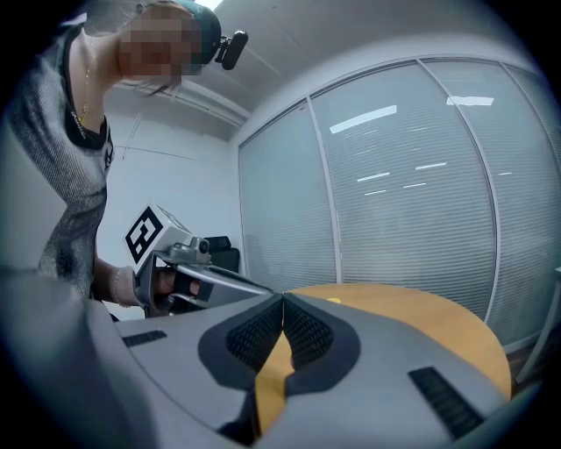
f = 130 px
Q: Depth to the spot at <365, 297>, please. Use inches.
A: Around 22.1 inches.
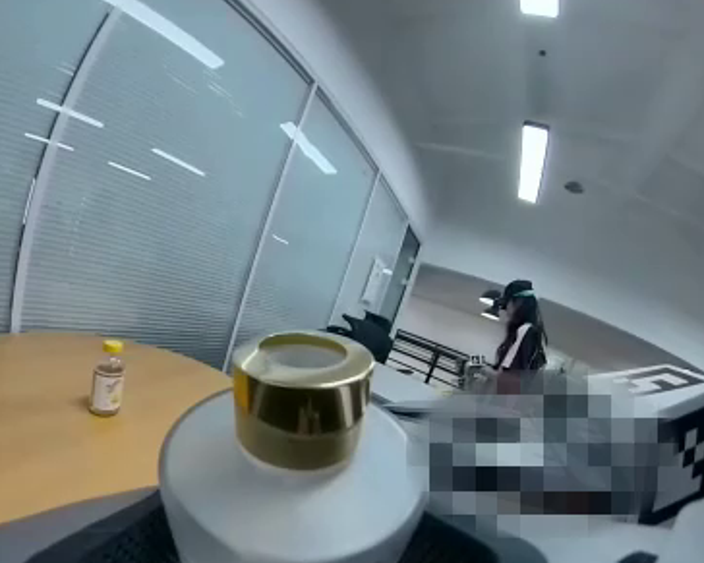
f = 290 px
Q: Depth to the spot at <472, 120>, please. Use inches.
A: Around 120.3 inches.
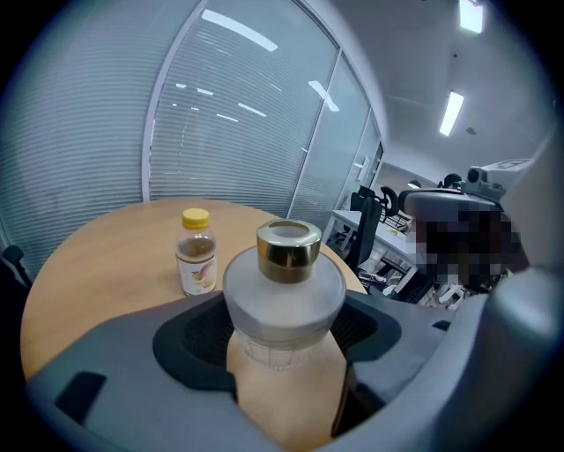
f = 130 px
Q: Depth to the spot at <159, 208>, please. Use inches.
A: Around 17.9 inches.
